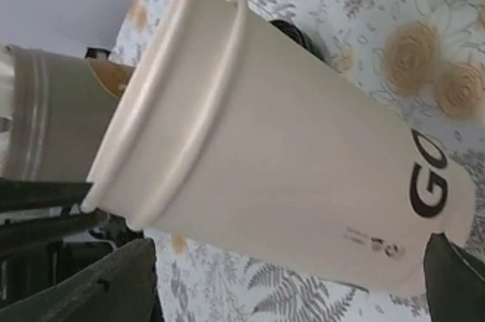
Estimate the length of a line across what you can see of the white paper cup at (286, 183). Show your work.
Real span ≈ 7.0 cm
Edges: (257, 258), (331, 70)
Span in pixels = sqrt((331 - 257)^2 + (258 - 70)^2) = 202 px
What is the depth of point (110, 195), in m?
0.17
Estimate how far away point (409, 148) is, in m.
0.21
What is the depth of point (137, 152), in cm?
16.1
